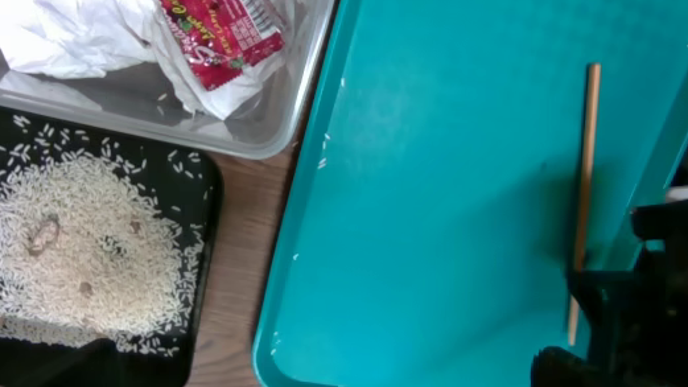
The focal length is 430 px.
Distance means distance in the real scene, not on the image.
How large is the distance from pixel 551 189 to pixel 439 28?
16.1 centimetres

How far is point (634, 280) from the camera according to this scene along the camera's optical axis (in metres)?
0.28

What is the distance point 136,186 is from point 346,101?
0.536 feet

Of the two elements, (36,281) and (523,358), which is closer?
(36,281)

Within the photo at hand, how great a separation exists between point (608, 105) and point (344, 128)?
21.8 centimetres

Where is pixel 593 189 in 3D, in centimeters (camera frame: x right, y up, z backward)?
(21.1, 0.3, -36.8)

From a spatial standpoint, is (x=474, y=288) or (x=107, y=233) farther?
(x=474, y=288)

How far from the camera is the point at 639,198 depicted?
0.37m

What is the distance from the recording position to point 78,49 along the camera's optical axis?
0.26 meters

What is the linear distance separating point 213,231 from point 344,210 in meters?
0.10

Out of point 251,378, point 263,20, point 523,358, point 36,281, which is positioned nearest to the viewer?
point 263,20

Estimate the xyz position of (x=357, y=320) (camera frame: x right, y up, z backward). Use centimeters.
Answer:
(1.1, -10.6, -35.5)

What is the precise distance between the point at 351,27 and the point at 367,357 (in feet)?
0.87

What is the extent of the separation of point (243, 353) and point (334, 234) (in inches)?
4.94

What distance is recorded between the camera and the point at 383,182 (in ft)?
1.10

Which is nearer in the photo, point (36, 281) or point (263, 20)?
point (263, 20)

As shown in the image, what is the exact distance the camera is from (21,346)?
30.8cm

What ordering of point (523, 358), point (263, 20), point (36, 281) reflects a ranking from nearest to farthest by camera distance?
point (263, 20), point (36, 281), point (523, 358)

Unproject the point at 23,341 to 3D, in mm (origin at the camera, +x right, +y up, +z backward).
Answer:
(-243, -112, -308)

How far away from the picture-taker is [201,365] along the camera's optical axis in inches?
13.44

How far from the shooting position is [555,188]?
1.188ft

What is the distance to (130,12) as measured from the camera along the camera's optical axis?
25.3 centimetres

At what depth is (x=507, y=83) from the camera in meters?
0.34
